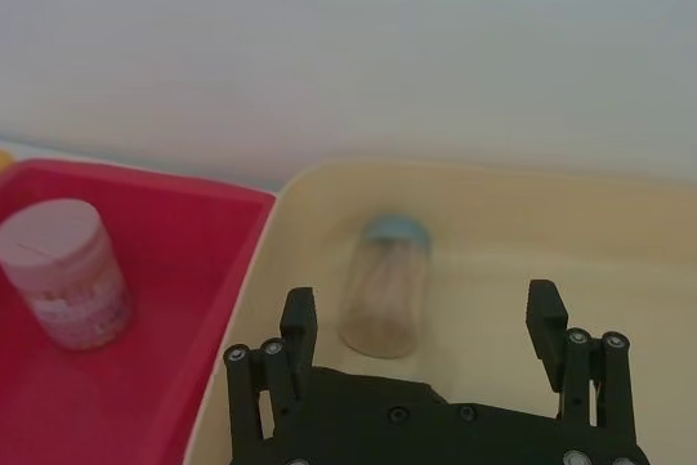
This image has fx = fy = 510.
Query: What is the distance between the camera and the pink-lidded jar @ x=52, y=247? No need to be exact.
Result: about 10 inches
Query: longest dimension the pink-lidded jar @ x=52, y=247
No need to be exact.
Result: about 4 inches
